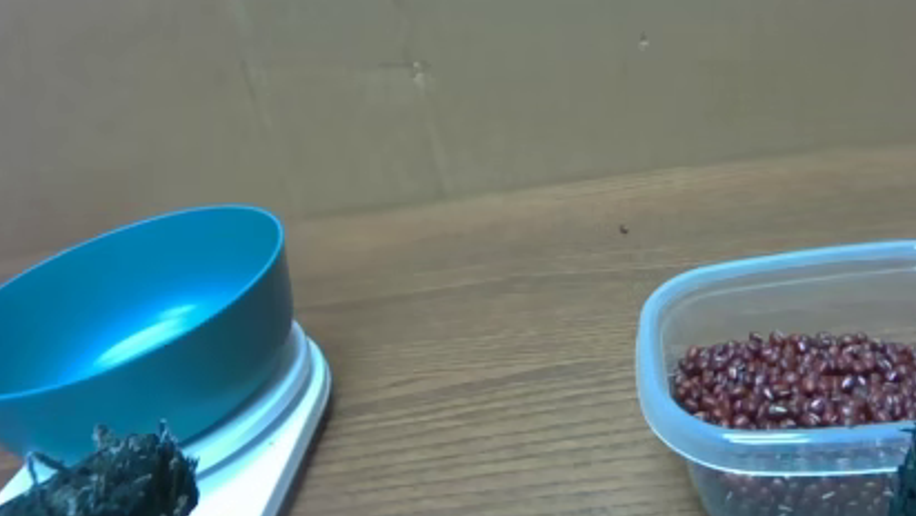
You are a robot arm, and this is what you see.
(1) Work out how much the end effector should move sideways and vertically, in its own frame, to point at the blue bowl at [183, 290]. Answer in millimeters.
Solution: 224 mm left; 154 mm down
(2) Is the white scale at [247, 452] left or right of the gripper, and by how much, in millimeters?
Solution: 148 mm left
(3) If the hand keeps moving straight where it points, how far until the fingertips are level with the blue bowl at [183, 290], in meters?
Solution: 0.30 m
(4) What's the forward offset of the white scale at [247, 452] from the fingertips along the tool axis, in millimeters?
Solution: 196 mm
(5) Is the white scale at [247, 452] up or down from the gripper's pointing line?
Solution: down
